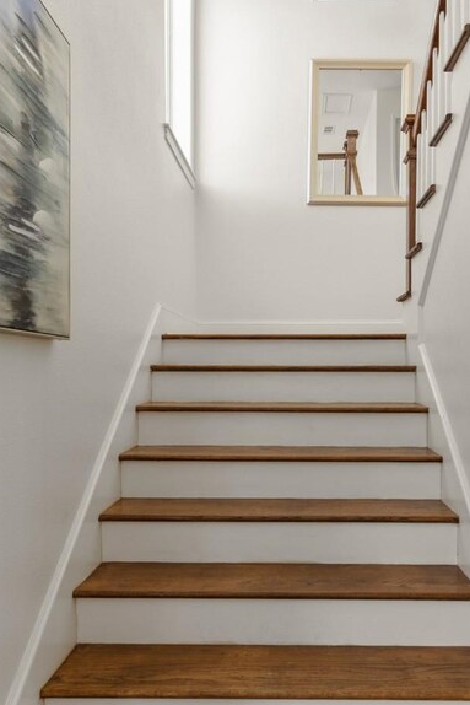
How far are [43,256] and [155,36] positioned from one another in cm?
197

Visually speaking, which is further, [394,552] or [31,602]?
[394,552]

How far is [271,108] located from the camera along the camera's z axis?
14.9 ft

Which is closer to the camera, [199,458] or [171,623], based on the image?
[171,623]

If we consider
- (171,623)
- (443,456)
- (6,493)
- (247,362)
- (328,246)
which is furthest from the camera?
(328,246)

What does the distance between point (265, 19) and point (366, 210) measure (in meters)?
1.37

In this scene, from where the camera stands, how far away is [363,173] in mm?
4509

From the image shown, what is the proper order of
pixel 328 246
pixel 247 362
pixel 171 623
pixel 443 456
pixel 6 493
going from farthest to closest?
pixel 328 246 → pixel 247 362 → pixel 443 456 → pixel 171 623 → pixel 6 493

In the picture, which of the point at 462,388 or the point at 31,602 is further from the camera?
the point at 462,388

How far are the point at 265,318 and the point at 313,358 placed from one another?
4.72ft

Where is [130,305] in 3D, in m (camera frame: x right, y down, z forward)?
(-0.41, -0.18, 2.81)

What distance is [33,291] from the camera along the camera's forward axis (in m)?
1.66

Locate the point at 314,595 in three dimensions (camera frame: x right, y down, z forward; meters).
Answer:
(0.21, 0.65, 1.86)

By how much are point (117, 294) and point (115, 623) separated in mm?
1170

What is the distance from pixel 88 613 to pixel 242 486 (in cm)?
66

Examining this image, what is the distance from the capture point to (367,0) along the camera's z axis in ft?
14.8

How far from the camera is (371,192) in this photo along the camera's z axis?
450 centimetres

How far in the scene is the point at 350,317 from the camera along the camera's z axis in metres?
4.51

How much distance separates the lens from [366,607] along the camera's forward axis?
6.12 feet

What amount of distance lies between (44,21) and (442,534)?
5.81 feet

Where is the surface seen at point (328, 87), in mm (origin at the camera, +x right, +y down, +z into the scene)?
(597, -1680, 4506)

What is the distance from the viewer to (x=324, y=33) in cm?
452

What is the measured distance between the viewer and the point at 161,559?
7.13 ft
